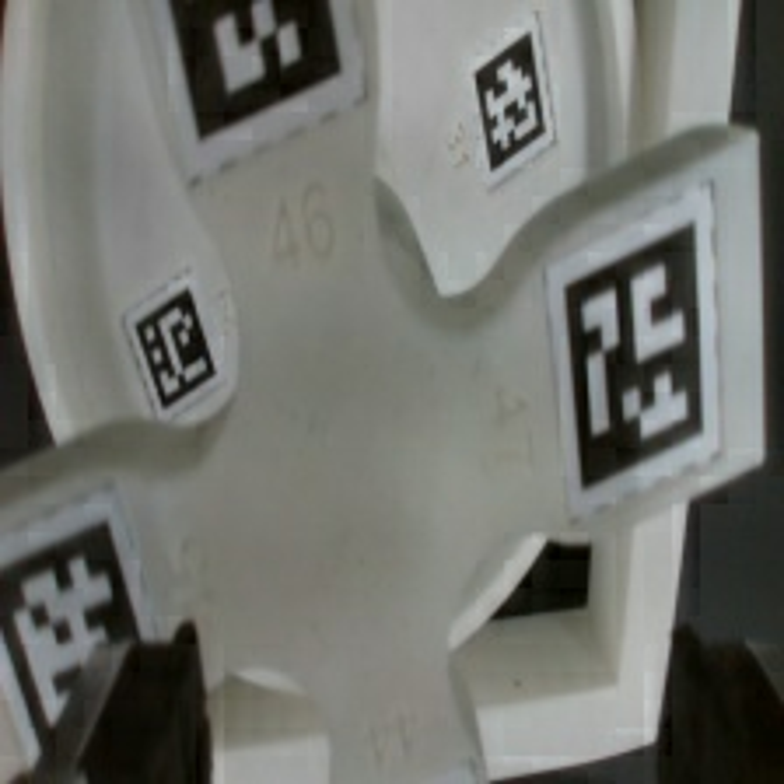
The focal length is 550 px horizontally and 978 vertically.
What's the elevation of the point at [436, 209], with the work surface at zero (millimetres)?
Around 0 mm
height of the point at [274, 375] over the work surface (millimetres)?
Around 114 mm
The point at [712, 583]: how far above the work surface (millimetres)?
Around 0 mm
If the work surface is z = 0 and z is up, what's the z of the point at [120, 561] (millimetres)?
Around 115 mm
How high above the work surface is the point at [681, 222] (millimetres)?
Around 115 mm
